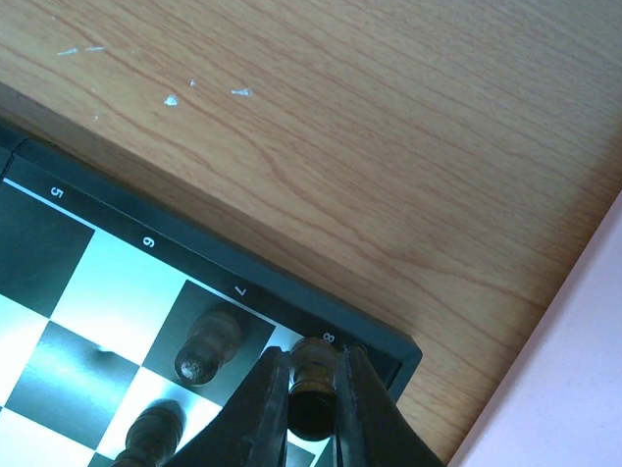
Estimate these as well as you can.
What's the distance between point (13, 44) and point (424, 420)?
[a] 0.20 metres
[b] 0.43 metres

[a] 0.20 metres

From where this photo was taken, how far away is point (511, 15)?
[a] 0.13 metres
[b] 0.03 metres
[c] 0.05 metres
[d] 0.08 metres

[a] 0.13 metres

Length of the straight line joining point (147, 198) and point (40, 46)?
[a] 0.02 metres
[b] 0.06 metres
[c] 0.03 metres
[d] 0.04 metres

[b] 0.06 metres

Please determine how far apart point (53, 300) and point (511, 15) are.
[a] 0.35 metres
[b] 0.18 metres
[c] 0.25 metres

[b] 0.18 metres

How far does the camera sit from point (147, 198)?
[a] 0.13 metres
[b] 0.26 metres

[a] 0.13 metres

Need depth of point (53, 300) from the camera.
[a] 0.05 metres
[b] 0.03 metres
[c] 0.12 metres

[c] 0.12 metres

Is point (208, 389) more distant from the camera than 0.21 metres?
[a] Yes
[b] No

[b] No

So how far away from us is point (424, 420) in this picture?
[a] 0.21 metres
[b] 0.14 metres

[b] 0.14 metres

